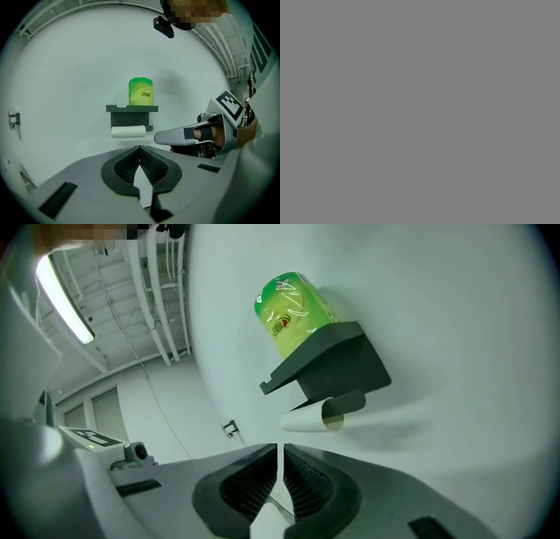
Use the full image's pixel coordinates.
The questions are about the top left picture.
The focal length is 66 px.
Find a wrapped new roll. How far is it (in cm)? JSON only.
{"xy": [140, 91], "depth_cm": 19.9}
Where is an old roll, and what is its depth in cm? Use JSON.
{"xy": [128, 131], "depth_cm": 19.1}
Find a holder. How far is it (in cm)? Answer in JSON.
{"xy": [131, 115], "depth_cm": 28.2}
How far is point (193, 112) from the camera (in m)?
0.39
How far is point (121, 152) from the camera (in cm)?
7.7
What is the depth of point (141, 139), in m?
0.30
